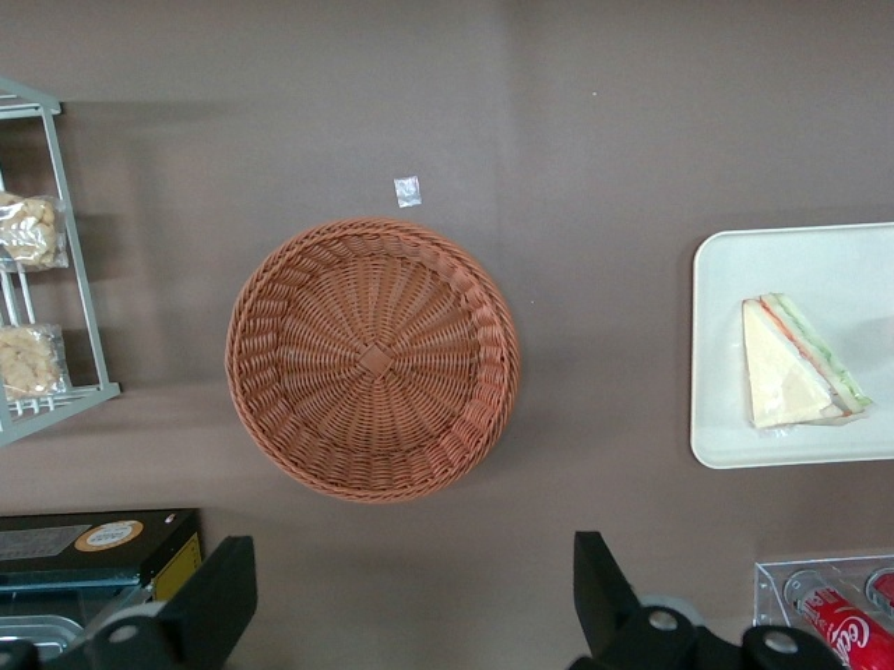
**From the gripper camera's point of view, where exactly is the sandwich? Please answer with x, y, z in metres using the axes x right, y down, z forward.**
(0.375, 0.043, 0.579)

